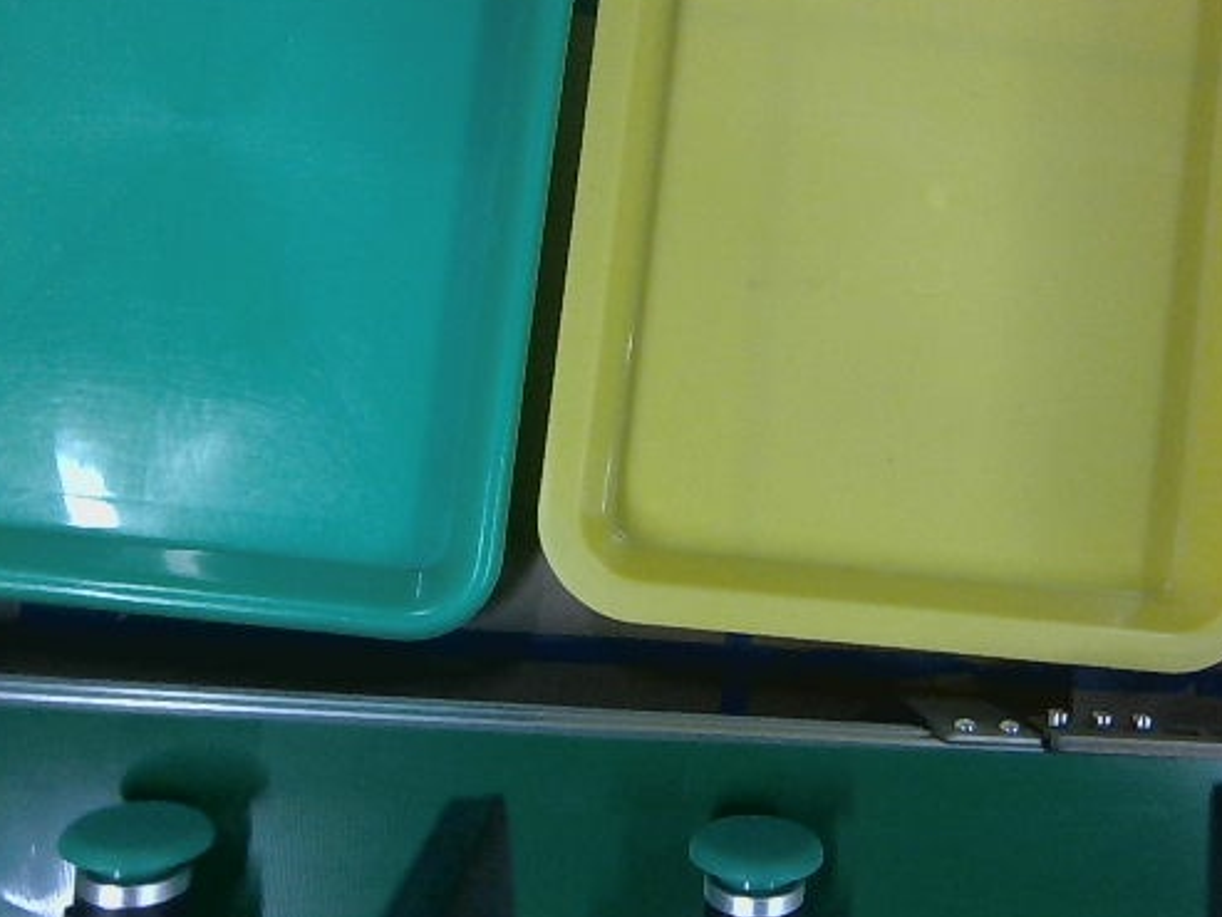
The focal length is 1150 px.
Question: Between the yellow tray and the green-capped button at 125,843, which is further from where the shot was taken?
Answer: The yellow tray

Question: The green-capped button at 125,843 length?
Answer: 4.0 cm

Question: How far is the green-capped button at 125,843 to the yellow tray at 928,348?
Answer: 30.2 cm

